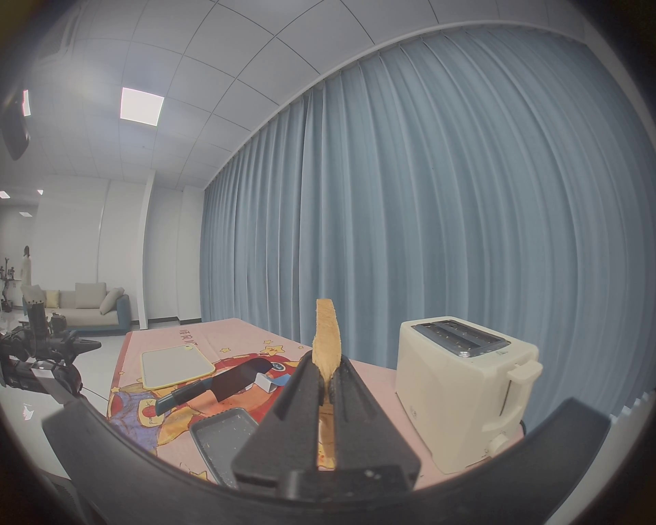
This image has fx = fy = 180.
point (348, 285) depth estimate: 105.2 cm
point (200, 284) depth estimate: 303.4 cm
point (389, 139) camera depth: 90.8 cm
